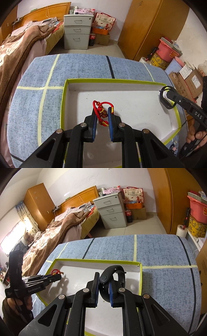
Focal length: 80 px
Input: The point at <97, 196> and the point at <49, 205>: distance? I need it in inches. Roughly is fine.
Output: 59 in
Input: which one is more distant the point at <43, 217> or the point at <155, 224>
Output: The point at <43, 217>
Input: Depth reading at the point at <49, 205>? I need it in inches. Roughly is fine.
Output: 63 in
